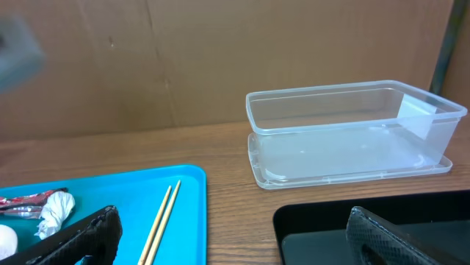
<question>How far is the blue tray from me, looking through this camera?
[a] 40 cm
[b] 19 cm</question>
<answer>[a]</answer>
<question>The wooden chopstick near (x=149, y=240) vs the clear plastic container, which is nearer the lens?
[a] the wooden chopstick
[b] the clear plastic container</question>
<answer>[a]</answer>
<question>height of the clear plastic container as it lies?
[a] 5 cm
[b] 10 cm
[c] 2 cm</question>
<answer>[b]</answer>
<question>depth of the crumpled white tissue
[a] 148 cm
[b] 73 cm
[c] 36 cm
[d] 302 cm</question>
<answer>[c]</answer>
